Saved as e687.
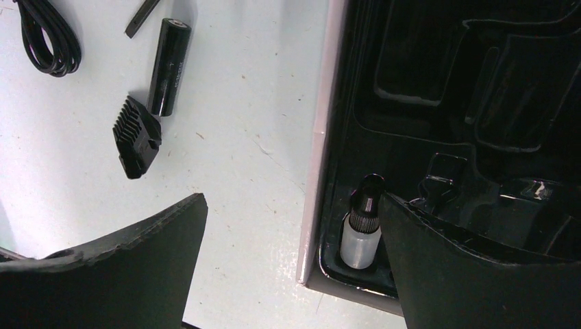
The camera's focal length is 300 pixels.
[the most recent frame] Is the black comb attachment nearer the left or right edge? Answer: left
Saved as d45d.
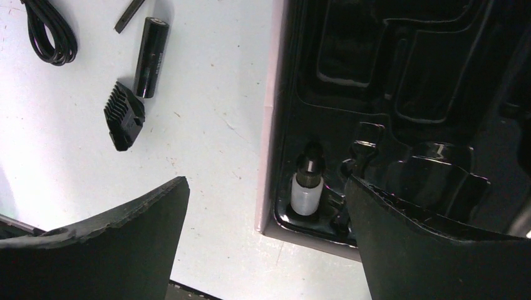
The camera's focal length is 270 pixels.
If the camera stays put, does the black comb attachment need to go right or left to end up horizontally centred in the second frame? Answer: right
